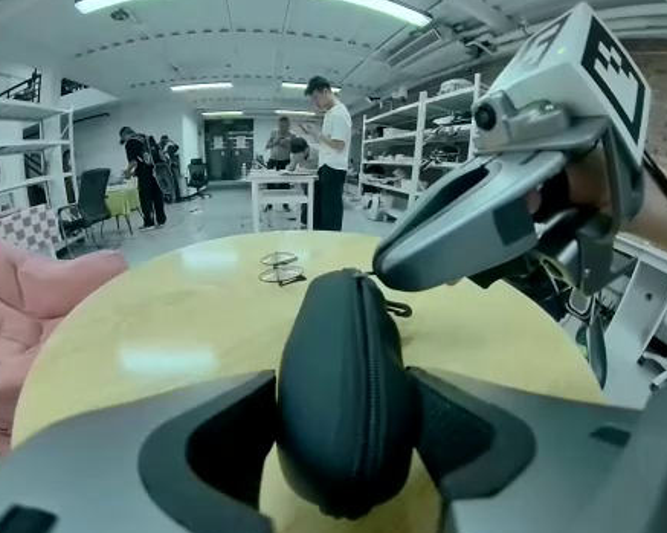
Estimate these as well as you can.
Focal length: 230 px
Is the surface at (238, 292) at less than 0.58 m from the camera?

Yep.

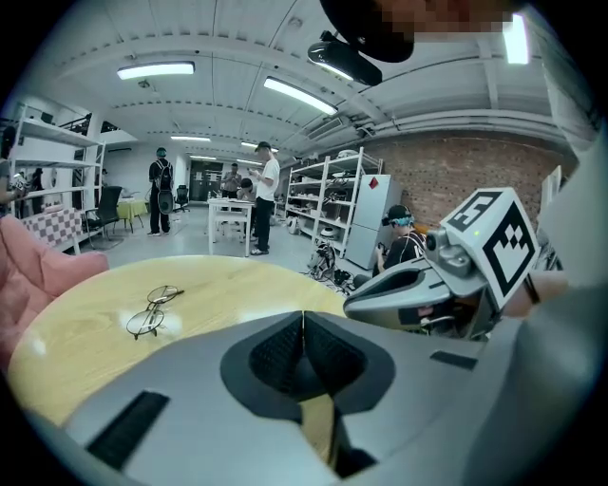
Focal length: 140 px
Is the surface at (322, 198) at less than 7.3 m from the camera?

Yep.

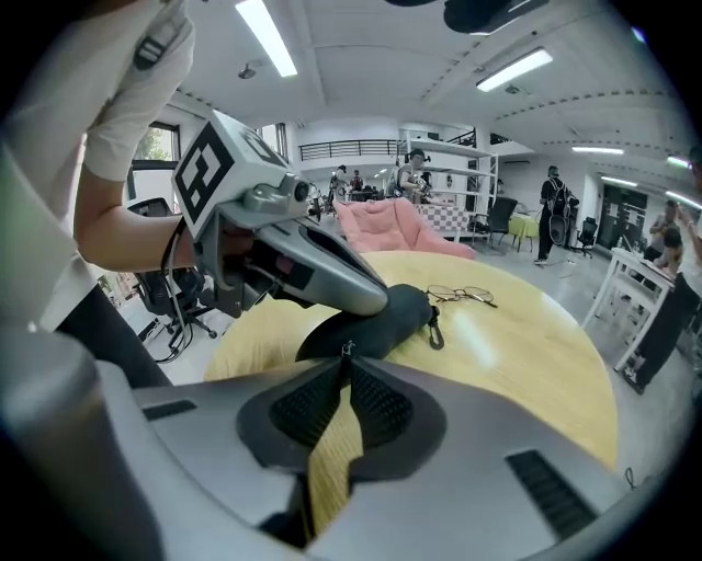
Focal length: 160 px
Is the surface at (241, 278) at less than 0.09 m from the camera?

Nope.

